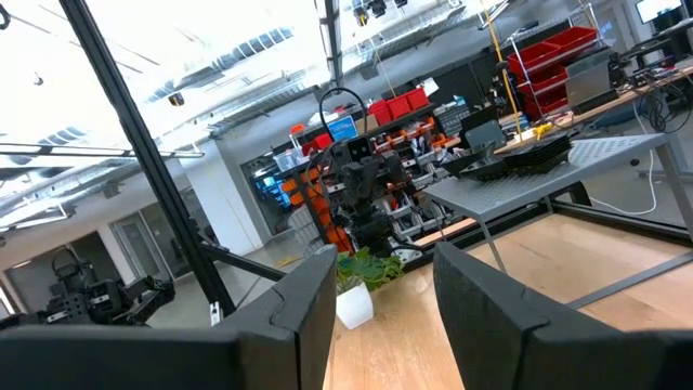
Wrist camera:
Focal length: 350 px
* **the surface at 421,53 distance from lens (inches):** 180
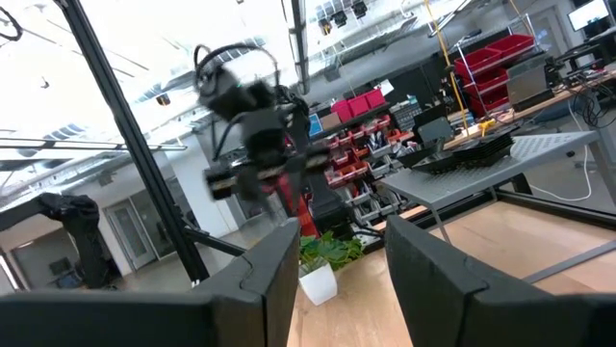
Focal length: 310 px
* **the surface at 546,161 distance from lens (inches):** 15
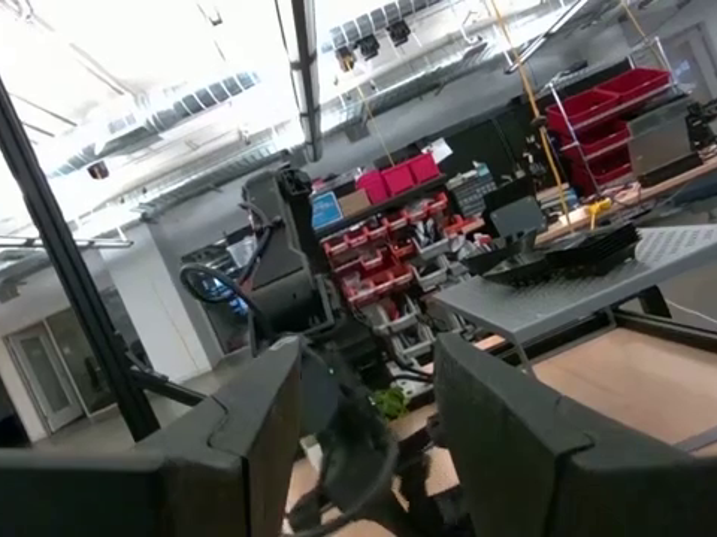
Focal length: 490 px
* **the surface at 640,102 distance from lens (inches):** 142
